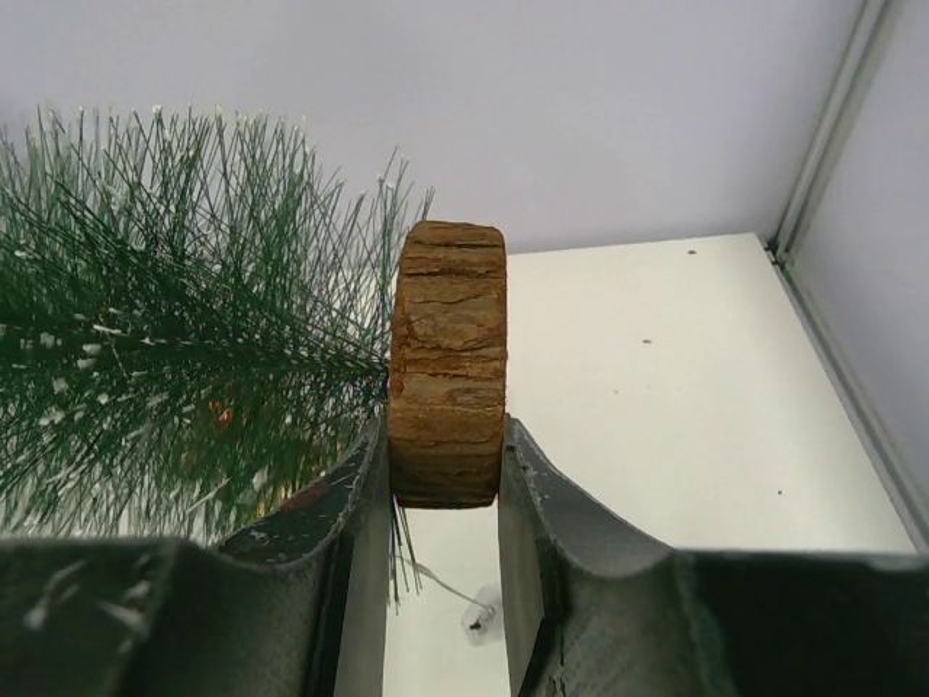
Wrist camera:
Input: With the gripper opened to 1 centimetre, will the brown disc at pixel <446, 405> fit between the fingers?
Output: No
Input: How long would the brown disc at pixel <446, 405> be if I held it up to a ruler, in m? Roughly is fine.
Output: 0.07 metres
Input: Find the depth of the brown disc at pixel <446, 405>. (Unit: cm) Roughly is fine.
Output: 12 centimetres
